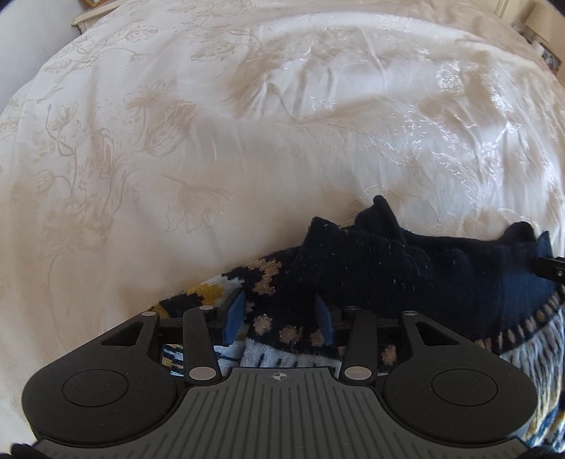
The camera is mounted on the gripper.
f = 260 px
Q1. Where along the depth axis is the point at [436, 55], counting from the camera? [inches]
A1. 11.7 in

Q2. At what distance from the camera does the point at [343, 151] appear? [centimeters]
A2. 17.9 cm

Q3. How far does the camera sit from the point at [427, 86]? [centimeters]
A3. 25.4 cm

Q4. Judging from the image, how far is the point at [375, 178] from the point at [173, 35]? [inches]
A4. 14.9 in

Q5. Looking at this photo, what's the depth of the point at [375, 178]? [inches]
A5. 7.1 in

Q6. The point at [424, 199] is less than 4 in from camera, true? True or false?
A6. False

